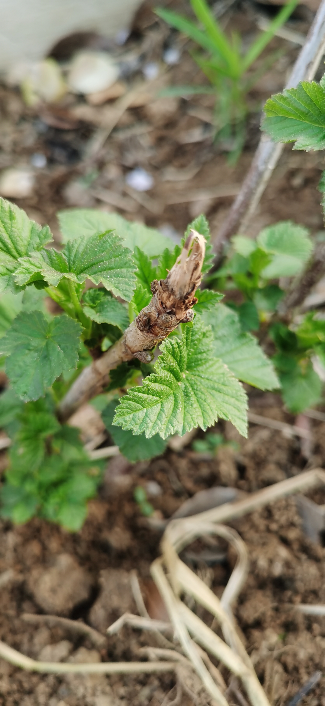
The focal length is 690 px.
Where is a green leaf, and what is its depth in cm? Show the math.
Location: (184, 390)
Edge pixels: (113, 423), (226, 368)
Size in the image = sqrt((226 - 113)^2 + (423 - 368)^2) = 126 px
Physical size: about 3.9 cm
Depth = focal length * physical size / size in the image = 690 * 3.9 / 126 = 21.4 cm
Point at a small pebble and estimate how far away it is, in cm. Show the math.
Location: (91, 72)
Edge pixels: (67, 79), (116, 65)
Size in the image = sqrt((116 - 67)^2 + (79 - 65)^2) = 51 px
Physical size: about 3.4 cm
Depth = focal length * physical size / size in the image = 690 * 3.4 / 51 = 46.0 cm
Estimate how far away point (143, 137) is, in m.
0.46
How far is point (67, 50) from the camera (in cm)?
47.3
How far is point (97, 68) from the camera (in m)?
0.47
